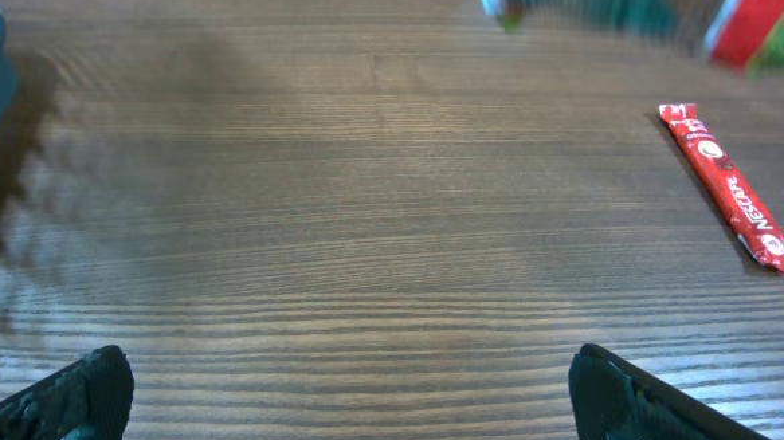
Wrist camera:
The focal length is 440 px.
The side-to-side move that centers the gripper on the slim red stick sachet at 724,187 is 270 millimeters to the right.
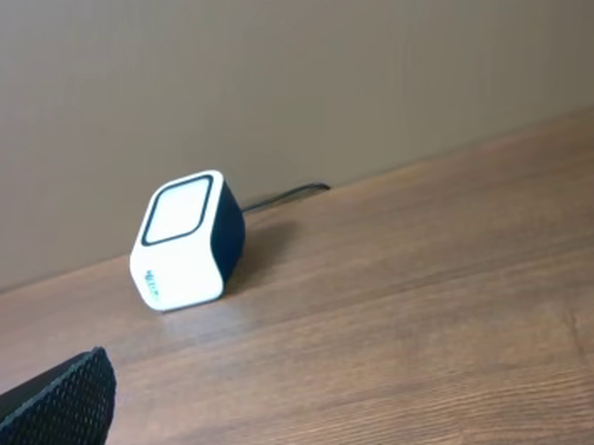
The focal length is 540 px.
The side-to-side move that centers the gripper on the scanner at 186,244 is 174 millimeters to the left.
